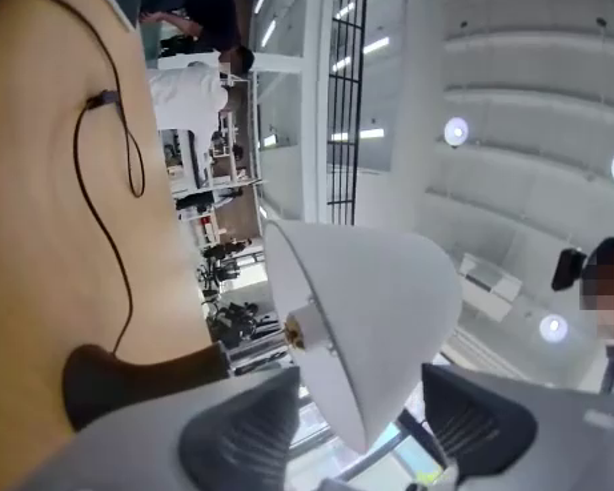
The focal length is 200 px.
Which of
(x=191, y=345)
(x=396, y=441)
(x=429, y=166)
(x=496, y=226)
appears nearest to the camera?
(x=191, y=345)

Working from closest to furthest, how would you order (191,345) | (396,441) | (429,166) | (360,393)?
(360,393), (191,345), (396,441), (429,166)

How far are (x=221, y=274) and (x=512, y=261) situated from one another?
6.350 meters

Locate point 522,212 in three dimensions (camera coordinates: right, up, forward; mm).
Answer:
(3450, 698, 2117)

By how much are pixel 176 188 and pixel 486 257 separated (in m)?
4.511

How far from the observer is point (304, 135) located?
323.2 cm

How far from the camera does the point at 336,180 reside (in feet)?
12.918

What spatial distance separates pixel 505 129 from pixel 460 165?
1071 millimetres

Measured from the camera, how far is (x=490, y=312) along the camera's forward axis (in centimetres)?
256.9

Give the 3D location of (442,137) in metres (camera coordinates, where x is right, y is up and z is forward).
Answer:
(2.535, 2.252, 3.180)

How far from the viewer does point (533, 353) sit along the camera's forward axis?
1.901 metres

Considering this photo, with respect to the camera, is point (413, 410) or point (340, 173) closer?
point (413, 410)

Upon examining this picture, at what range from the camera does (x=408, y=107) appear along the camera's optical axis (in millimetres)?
3501

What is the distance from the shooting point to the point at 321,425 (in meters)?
2.495

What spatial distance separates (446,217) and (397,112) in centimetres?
251.5

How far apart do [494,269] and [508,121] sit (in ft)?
8.901

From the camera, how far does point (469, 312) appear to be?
3.279 meters

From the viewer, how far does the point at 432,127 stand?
10.717ft

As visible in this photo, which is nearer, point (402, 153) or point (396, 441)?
point (396, 441)

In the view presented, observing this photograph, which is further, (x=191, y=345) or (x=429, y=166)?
(x=429, y=166)

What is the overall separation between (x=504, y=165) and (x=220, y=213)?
256.47 inches

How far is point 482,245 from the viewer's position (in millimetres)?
2850

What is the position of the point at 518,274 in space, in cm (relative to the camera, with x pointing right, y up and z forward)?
(363.1, -40.8, 224.7)
